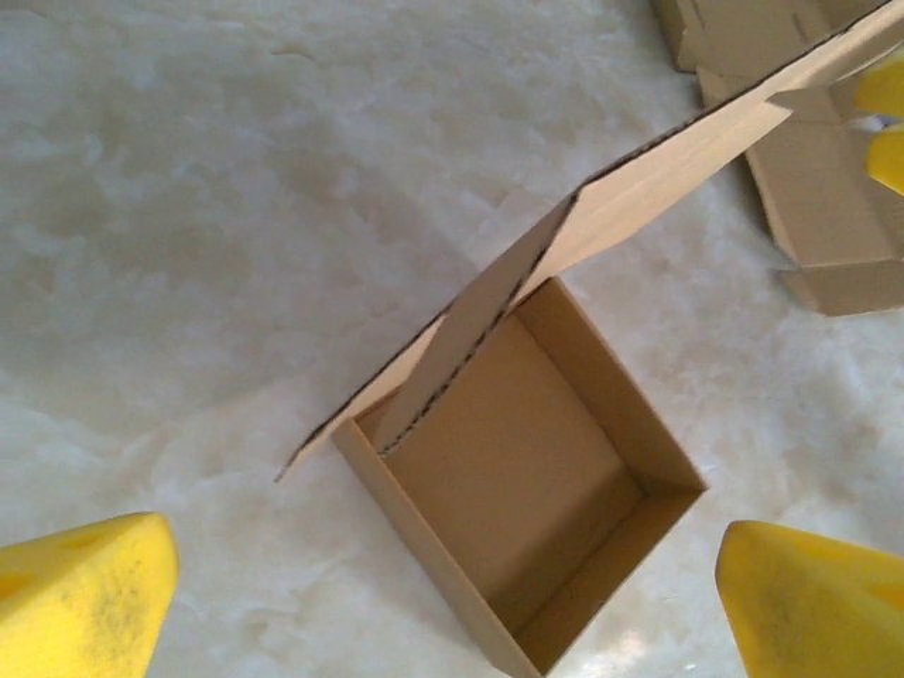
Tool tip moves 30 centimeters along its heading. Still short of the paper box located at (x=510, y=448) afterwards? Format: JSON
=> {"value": false}
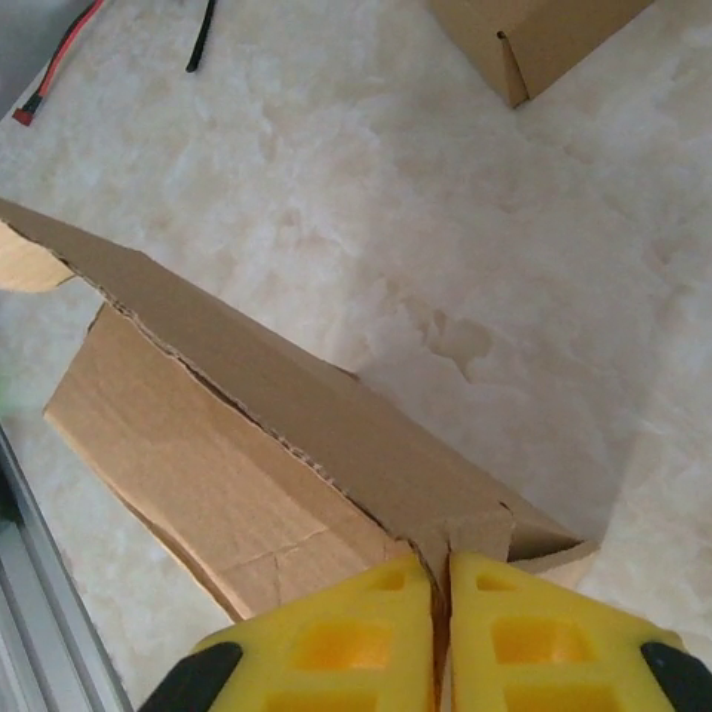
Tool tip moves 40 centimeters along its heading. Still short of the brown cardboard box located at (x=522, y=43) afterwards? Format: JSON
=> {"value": false}
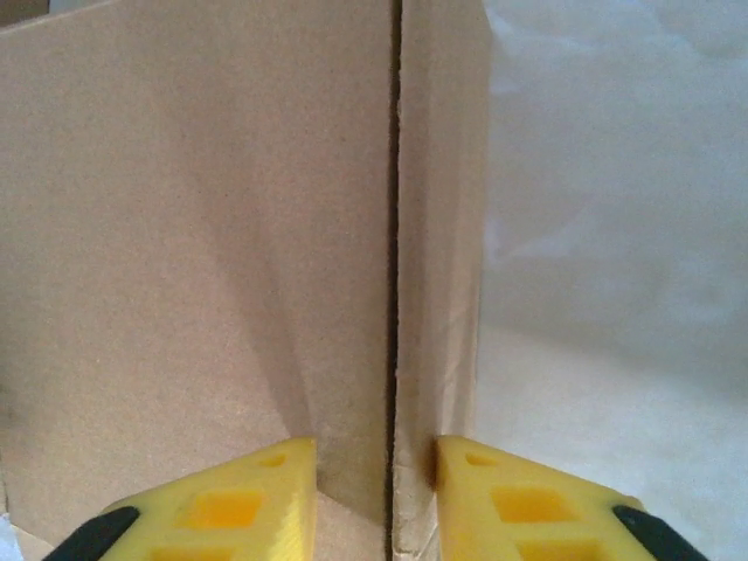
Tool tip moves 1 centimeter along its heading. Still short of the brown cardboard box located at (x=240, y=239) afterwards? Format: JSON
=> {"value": true}
